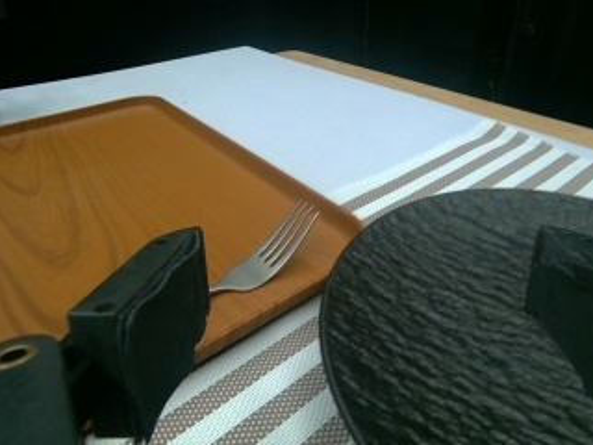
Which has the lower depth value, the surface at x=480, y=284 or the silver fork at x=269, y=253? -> I'd say the surface at x=480, y=284.
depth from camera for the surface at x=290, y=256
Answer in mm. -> Looks like 225 mm.
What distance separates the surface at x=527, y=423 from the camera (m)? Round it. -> The camera is 0.14 m from the surface at x=527, y=423.
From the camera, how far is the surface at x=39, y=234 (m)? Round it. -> It's roughly 0.28 m from the lens.
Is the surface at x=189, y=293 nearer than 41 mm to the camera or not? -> No.
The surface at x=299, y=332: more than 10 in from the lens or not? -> No.
